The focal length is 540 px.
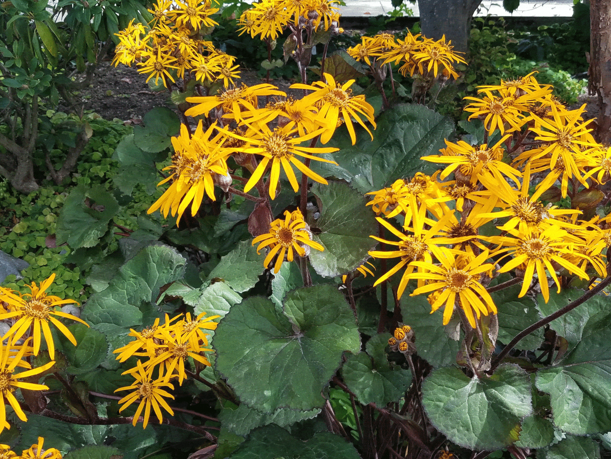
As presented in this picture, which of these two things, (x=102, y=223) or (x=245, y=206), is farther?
(x=102, y=223)

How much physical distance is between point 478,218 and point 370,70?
1.18 meters

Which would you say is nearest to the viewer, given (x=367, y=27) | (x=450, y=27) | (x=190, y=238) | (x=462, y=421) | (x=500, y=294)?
(x=462, y=421)

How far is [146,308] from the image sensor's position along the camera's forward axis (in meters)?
1.70

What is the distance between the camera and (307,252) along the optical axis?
110 cm

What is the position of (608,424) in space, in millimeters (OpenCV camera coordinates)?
(637, 409, 1081)

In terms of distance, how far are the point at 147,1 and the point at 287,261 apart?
2.09 m

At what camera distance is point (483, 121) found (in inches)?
71.3

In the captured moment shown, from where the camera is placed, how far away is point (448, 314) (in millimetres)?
901

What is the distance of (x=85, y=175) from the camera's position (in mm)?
3549

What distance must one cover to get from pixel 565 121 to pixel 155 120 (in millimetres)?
1546

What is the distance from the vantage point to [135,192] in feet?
11.1

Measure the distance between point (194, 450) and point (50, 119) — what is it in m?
2.66

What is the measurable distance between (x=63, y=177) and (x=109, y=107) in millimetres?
961

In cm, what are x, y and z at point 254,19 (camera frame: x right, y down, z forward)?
(-18, -77, 205)

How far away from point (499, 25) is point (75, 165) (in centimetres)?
445

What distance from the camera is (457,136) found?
225cm

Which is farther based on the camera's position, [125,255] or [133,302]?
[125,255]

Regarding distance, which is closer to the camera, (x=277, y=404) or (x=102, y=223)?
(x=277, y=404)

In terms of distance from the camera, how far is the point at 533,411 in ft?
3.68

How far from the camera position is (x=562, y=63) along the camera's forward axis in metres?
5.02

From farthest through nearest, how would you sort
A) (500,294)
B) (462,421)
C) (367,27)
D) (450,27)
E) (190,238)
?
(367,27), (450,27), (190,238), (500,294), (462,421)

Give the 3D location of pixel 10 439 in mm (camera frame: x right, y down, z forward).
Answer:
(-666, 474, 1224)
